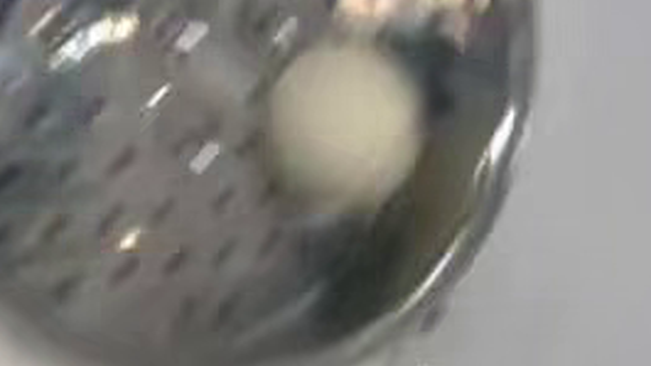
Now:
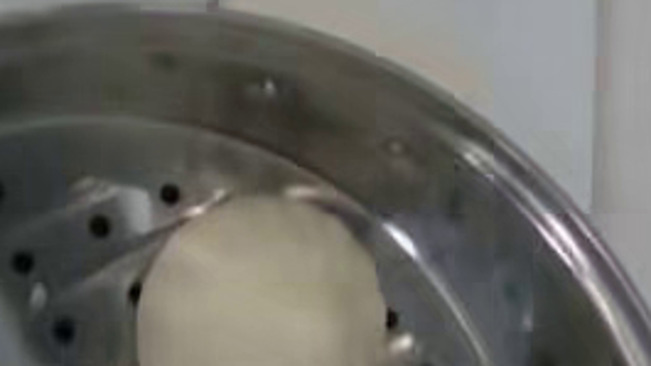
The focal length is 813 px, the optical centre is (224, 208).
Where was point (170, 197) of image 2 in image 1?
out of view
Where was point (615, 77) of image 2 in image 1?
out of view
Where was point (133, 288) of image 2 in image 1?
out of view
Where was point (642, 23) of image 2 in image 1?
out of view
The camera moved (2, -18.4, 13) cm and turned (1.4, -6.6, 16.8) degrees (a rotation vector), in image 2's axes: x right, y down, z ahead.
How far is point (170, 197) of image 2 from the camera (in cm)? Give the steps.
Match in image 1: out of view, so can't triangulate
Depth ≈ 26.2 cm
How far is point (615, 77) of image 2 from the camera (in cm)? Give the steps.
Match in image 1: out of view, so can't triangulate
Depth ≈ 51.1 cm
